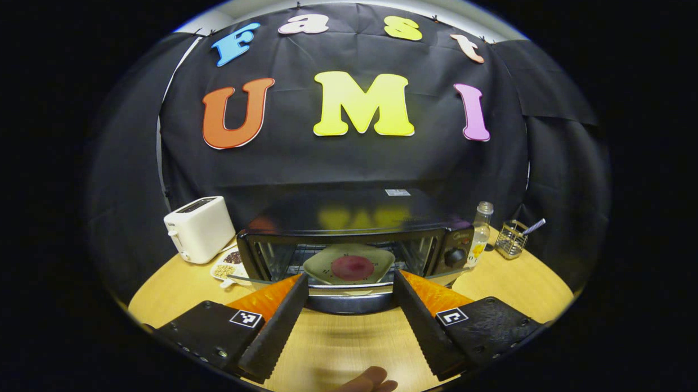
Along the viewing direction, how far away is the white toaster at (198, 228)? -> around 319 millimetres
Give me the range from the camera to the black electric oven at (353, 217). -> around 239 millimetres
Tell me which of the pale green plate at (325, 265) and the spot at (336, 89) sits nearer to the lens. -> the pale green plate at (325, 265)
